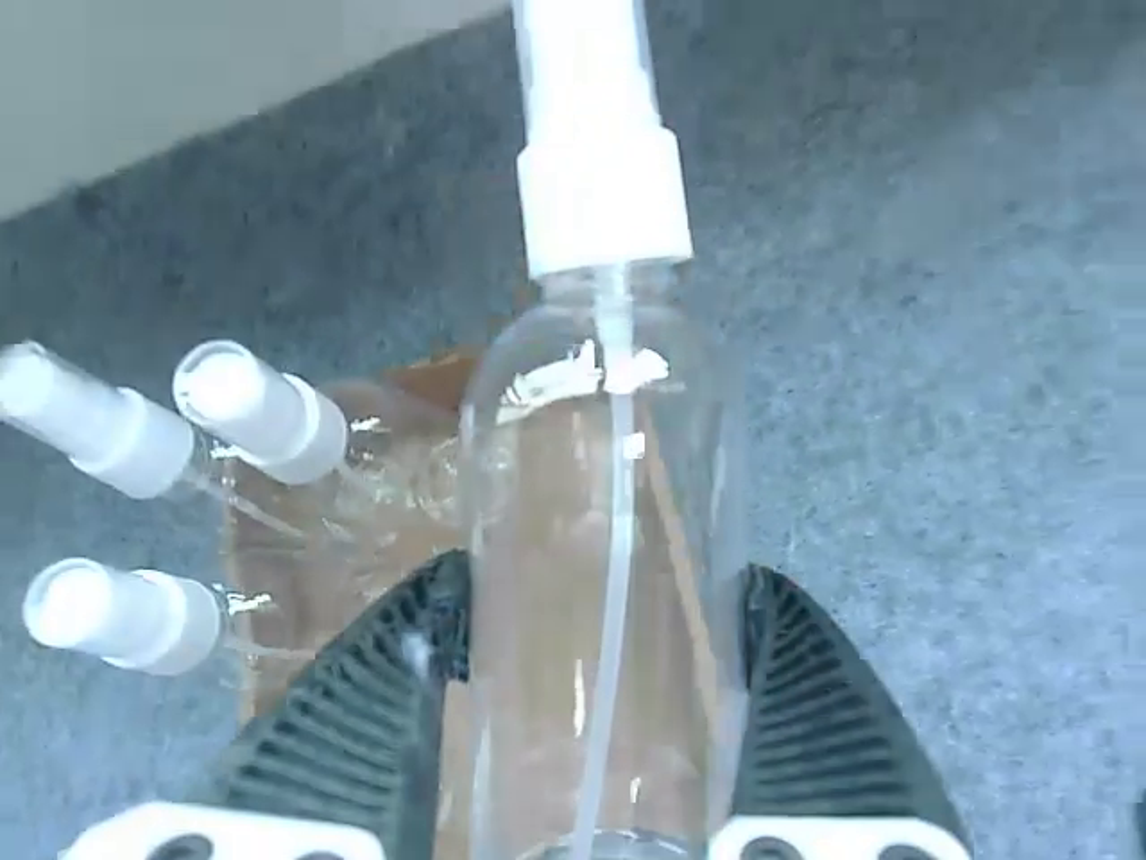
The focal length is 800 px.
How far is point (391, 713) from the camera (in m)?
0.11
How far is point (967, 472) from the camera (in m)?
0.26
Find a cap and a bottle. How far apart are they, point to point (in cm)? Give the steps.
Cap: at (153, 622), depth ≈ 17.1 cm
Bottle: at (117, 438), depth ≈ 18.3 cm
Difference across the image ≈ 4.1 cm
Depth difference = 18.3 − 17.1 = 1.2 cm
Distance = √(difference across the image² + depth difference²) = √(4.1² + 1.2²) = 4.3 cm
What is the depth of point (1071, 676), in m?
0.24
